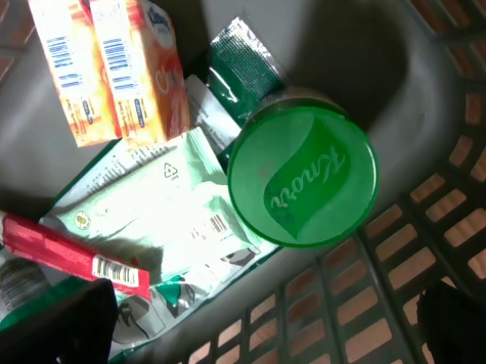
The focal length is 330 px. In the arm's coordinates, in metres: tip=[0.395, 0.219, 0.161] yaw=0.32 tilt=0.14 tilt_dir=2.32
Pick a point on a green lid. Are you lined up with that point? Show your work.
Green lid: pixel (302, 165)
Where the gripper would land: (270, 214)
Error right in the picture: about 0.014 m
Error up in the picture: about 0.022 m
Picture right, in the arm's axes = (cos(yaw), sin(yaw)) = (cos(0.32), sin(0.32)) = (0.949, 0.315)
Picture up, in the arm's axes = (-sin(yaw), cos(yaw)) = (-0.315, 0.949)
Move = error right * picture right + error up * picture up = 0.014 * (0.949, 0.315) + 0.022 * (-0.315, 0.949) = (0.006, 0.025) m
New position = tip + move = (0.395, 0.219) + (0.006, 0.025) = (0.401, 0.244) m
Length of the move = sqrt(0.006^2 + 0.025^2) = 0.026 m
Lined up (within 0.02 m)? 0.026 >= 0.02, so no
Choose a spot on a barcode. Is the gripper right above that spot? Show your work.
Barcode: pixel (109, 270)
Where the gripper would land: (270, 214)
Error right in the picture: about -0.107 m
Error up in the picture: about -0.065 m
Picture right, in the arm's axes = (cos(yaw), sin(yaw)) = (cos(0.32), sin(0.32)) = (0.949, 0.315)
Picture up, in the arm's axes = (-sin(yaw), cos(yaw)) = (-0.315, 0.949)
Move = error right * picture right + error up * picture up = -0.107 * (0.949, 0.315) + (-0.065) * (-0.315, 0.949) = (-0.081, -0.095) m
New position = tip + move = (0.395, 0.219) + (-0.081, -0.095) = (0.314, 0.124) m
Length of the move = sqrt((-0.081)^2 + (-0.095)^2) = 0.125 m
Lined up (within 0.02 m)? 0.125 >= 0.02, so no
